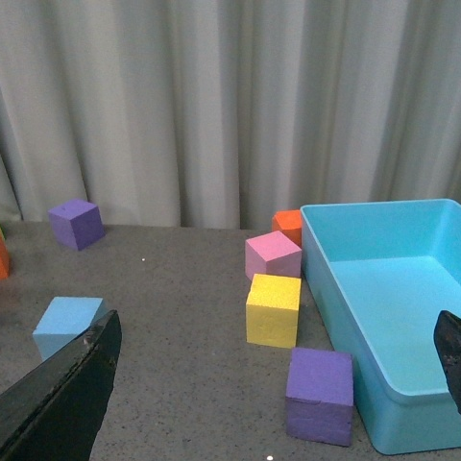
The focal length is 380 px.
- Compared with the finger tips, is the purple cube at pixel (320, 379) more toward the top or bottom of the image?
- The purple cube at pixel (320, 379) is nearer the bottom of the image than the finger tips.
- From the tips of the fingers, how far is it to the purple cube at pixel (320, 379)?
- I'd put it at 11.0 inches.
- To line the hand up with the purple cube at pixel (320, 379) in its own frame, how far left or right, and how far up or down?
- It's 2.6 inches to the right and 8.6 inches down in the gripper's frame.
